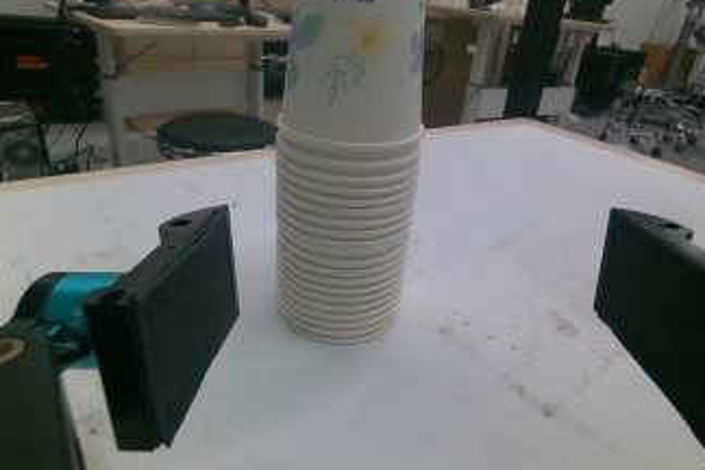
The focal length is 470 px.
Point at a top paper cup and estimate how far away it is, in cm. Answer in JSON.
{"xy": [355, 51], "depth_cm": 18.7}
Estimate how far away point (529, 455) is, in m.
0.20
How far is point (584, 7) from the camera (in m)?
3.48
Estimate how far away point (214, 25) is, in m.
1.46
